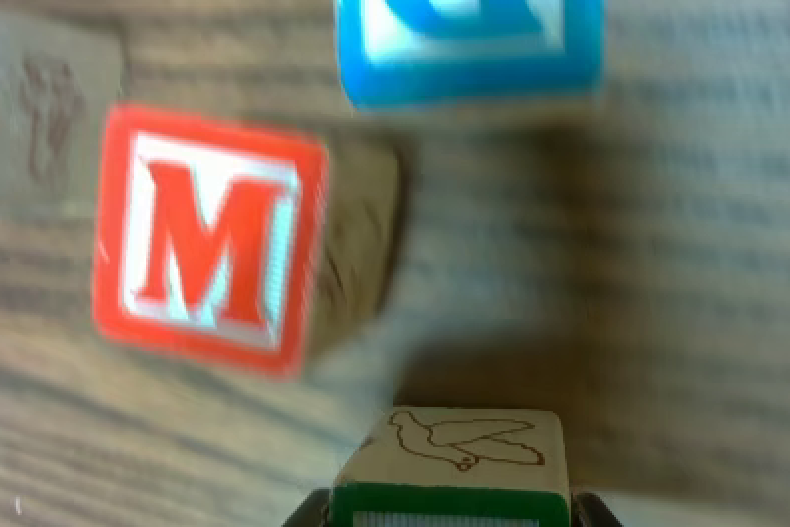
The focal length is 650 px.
Cutting away the image from the bottom up, is the bird block at (449, 516) gone before the sketched block at (246, 208)? Answer in JSON. -> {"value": "yes"}
Counting items across the picture from one side, which side, right or left, should you count from for the bird block at (449, 516) to be counted before the sketched block at (246, 208)? Answer in JSON. -> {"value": "right"}
If the sketched block at (246, 208) were shoved straight toward the bird block at (449, 516), which way would it slide in the camera's view, right or left? Answer in JSON. -> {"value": "right"}
